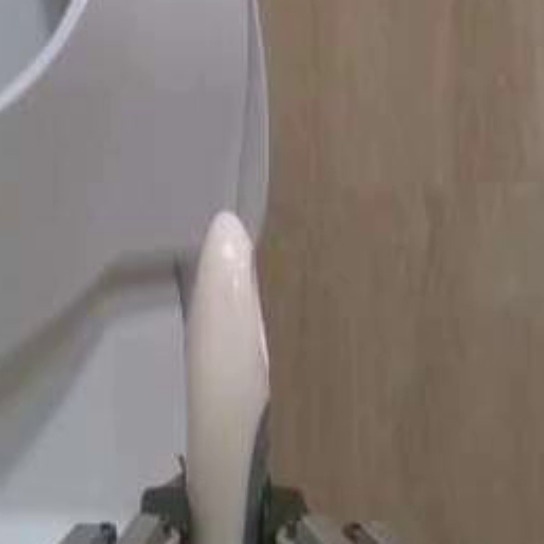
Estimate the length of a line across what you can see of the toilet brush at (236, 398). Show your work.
Real size ≈ 2.2 cm
Edge pixels: (188, 399), (270, 398)
Apparent size = √((270 - 188)² + (399 - 398)²) = 82 px
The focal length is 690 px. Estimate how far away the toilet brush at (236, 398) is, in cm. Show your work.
Distance from the camera = focal length × real size / apparent size = 690 × 2.2 / 82 = 18.5 cm
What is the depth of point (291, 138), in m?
0.649
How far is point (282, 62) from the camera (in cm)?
65.6
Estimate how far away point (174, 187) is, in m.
0.278
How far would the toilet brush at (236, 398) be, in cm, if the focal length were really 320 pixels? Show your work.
Distance from the camera = focal length × real size / apparent size = 320 × 2.2 / 82 = 8.6 cm
